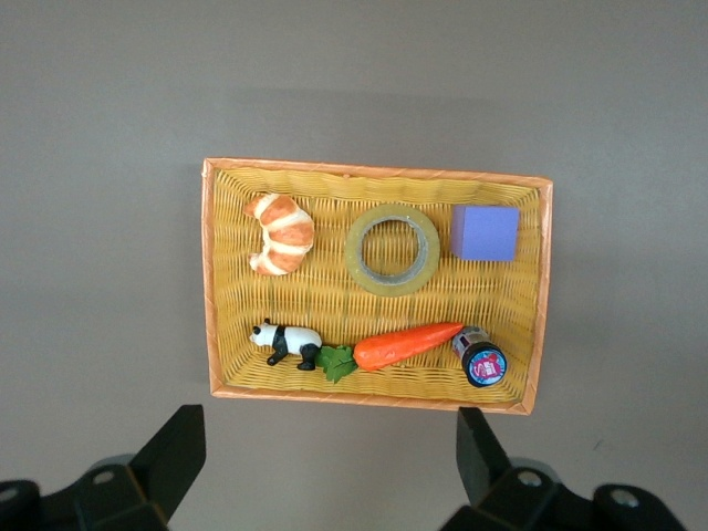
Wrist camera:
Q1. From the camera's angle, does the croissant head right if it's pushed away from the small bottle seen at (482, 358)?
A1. No.

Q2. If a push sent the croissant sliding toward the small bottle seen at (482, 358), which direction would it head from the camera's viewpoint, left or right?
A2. Right.

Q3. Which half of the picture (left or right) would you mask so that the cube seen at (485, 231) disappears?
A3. Right.

